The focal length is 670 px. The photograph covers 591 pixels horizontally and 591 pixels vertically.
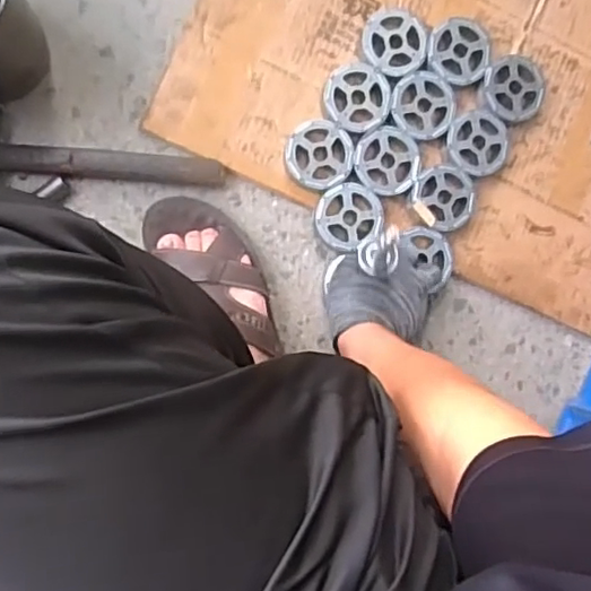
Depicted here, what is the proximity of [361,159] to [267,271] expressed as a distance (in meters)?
0.167

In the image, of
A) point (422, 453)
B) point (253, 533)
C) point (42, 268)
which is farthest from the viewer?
point (422, 453)

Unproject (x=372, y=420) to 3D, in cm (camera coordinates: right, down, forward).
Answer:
(4.8, 7.9, 42.1)

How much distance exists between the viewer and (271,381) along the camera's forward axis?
376 millimetres

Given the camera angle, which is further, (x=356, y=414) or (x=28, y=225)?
(x=356, y=414)

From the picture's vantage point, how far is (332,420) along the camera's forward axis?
385 mm

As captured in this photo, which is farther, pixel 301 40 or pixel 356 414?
pixel 301 40

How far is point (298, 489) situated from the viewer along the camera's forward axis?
0.352 metres

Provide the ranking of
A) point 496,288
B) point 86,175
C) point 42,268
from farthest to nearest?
1. point 496,288
2. point 86,175
3. point 42,268

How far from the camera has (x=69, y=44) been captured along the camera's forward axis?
2.421 ft

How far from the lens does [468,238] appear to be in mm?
806

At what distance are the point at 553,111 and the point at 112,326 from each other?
2.290ft

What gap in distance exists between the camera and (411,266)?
71.4 centimetres

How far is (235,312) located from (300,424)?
1.124 ft

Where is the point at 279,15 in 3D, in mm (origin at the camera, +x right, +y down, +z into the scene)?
(-18, -322, 765)

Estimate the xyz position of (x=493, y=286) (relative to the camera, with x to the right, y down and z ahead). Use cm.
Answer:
(24.3, -1.1, 81.9)

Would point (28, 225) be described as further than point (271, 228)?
No

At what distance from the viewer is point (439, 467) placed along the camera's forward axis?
43.0 cm

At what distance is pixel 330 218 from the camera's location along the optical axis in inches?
29.99

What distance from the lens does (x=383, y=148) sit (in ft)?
2.513

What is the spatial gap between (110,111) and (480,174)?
0.433 meters

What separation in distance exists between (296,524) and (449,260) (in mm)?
500

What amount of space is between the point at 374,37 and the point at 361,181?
164 mm
